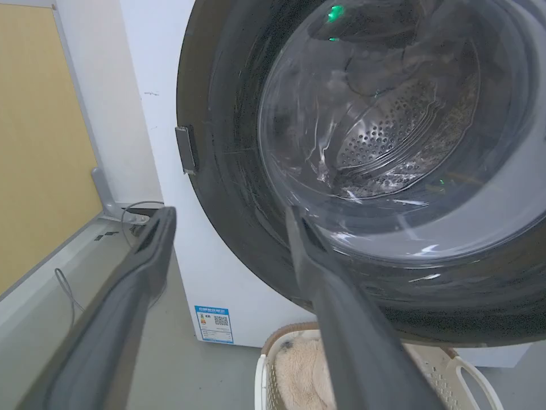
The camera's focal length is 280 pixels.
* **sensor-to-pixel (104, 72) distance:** 83 cm
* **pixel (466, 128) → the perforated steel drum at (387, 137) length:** 10 cm
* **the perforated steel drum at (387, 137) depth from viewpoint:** 40 cm
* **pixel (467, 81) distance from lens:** 35 cm
